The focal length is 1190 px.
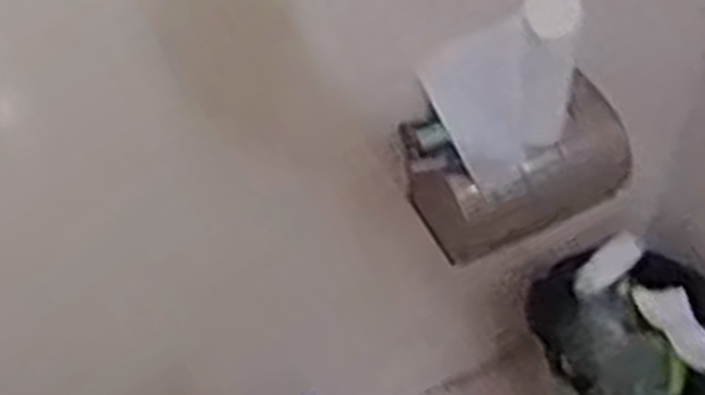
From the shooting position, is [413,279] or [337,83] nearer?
[337,83]

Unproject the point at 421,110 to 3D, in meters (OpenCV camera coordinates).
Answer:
(0.068, -0.086, 1.177)

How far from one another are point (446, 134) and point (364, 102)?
3.70 inches

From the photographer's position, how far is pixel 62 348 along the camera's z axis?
138.7 centimetres

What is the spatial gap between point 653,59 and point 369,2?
0.359 m

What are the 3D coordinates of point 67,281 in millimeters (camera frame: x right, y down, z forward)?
(-326, 96, 1367)

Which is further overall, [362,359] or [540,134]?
[362,359]

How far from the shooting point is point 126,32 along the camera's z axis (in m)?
1.231

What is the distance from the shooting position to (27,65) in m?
1.264

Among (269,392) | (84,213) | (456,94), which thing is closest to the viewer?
(456,94)

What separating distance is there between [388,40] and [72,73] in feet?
1.161

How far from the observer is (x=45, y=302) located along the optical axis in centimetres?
136.3

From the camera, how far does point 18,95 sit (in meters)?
1.270

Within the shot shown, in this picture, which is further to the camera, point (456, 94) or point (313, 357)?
point (313, 357)

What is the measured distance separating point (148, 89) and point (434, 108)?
1.068 ft

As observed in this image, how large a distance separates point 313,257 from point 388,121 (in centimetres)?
31.3

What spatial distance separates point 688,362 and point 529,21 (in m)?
0.543

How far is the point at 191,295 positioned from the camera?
4.688 ft

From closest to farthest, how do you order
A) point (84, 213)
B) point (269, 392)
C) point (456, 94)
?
point (456, 94) < point (84, 213) < point (269, 392)

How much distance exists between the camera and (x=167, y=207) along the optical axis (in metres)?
1.378

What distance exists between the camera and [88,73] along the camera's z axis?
4.167 ft

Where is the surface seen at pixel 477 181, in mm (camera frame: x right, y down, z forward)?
(123, -16, 1177)

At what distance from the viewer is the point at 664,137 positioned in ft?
4.456
